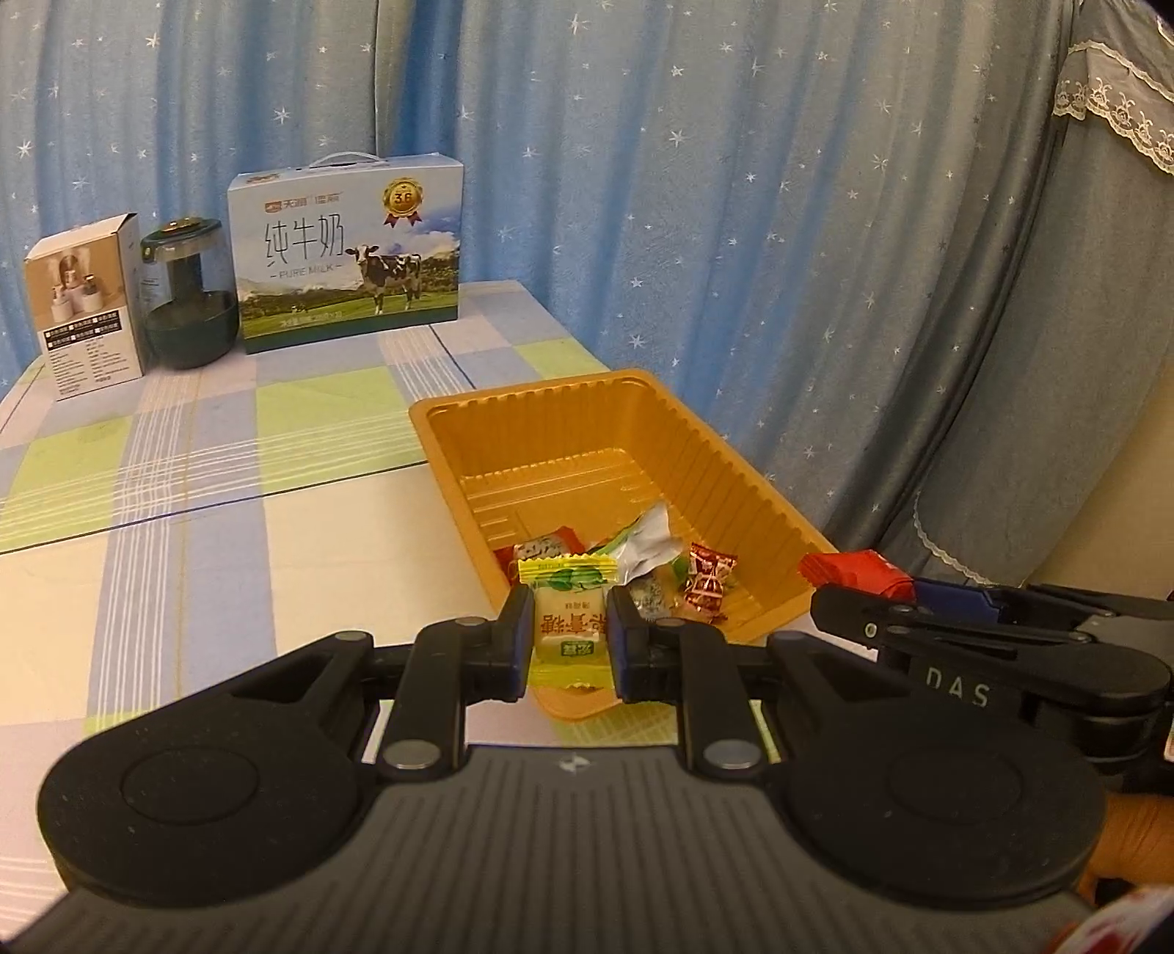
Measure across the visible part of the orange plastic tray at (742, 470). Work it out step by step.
Physical size ≈ 25.3 cm
Edge pixels: (432, 471), (808, 522)
Apparent size = √((808 − 432)² + (522 − 471)²) = 379 px
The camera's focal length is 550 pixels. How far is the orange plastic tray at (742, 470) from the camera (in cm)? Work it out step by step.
Distance = focal length × physical size ÷ apparent size = 550 × 25.3 ÷ 379 = 36.7 cm
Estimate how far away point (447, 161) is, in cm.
57.0
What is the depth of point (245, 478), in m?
0.403
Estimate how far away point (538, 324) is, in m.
0.694
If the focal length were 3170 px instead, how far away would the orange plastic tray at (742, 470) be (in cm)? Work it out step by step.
Distance = focal length × physical size ÷ apparent size = 3170 × 25.3 ÷ 379 = 211.6 cm
